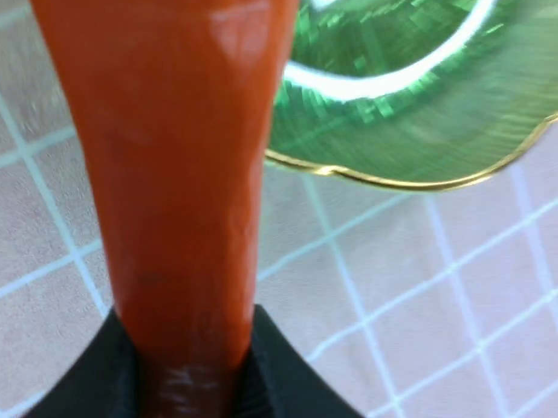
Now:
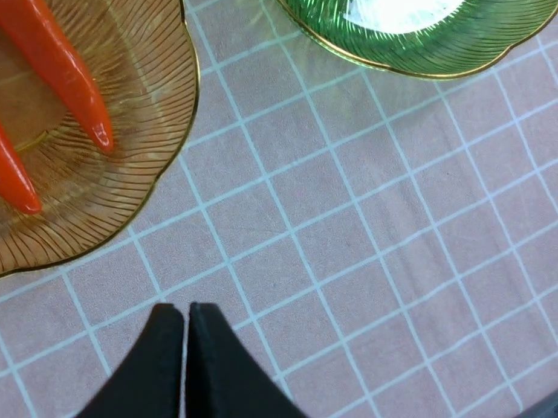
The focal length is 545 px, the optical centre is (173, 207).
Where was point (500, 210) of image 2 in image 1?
[494, 367]
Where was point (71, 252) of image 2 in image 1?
out of view
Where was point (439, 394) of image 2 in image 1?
out of view
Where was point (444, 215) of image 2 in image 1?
[413, 384]
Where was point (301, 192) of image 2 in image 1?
hidden
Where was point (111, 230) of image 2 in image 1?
out of view
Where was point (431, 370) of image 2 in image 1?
out of view
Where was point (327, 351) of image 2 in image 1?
out of view
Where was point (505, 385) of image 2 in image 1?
out of view
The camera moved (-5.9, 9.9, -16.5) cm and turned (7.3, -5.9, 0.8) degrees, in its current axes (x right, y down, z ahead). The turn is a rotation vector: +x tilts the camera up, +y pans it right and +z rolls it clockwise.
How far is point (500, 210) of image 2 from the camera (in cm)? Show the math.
In image 1: (494, 367)
Lens distortion: small
With the camera's turn undone = (494, 367) rotated by (-7.3, 5.9, -0.8) degrees = (597, 455)
Shift in y = 455 - 210 = 245 px
Pixels from centre = 455 - 207 = 248 px
Depth = (focal length * move down - pixels from centre * move ahead) / shift = (545 * 9.9 - 248 * (-16.5)) / 245 = (5395.5 - (-4092)) / 245 = 9487.5 / 245 = 38.7 cm
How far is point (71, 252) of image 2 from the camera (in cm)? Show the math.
In image 1: out of view, so can't triangulate
Estimated depth: about 29.9 cm
